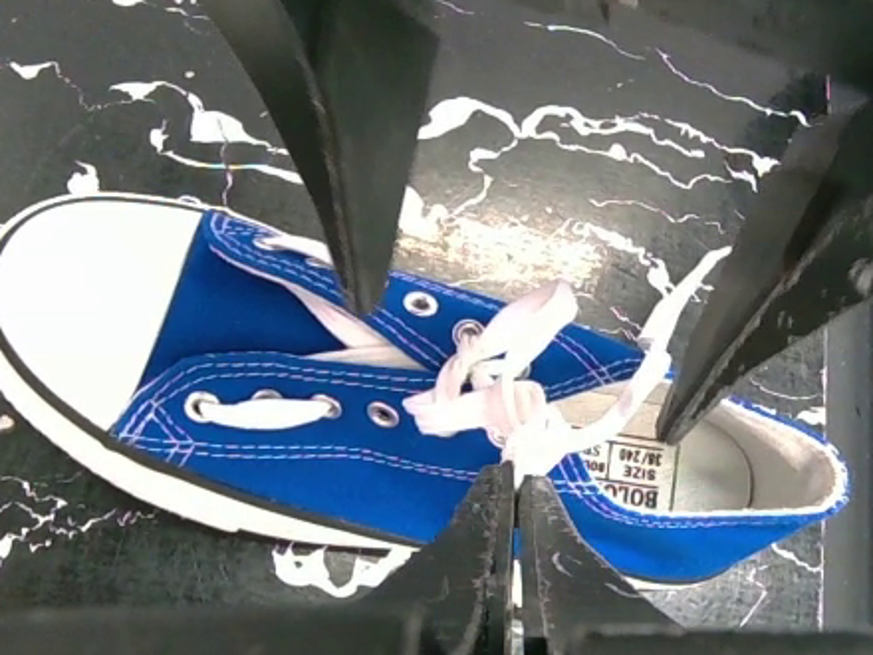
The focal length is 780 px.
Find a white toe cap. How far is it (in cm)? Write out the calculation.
Position in the image: (82, 274)
Edges: (37, 381), (110, 195)
Size in the image = sqrt((110 - 37)^2 + (381 - 195)^2) = 200 px
Actual size ≈ 5.7 cm
Depth = focal length * actual size / size in the image = 780 * 5.7 / 200 = 22.2 cm
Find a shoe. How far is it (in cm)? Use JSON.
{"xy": [175, 340], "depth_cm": 21.4}
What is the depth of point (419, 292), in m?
0.218
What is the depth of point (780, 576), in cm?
29.5
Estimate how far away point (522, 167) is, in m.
0.307
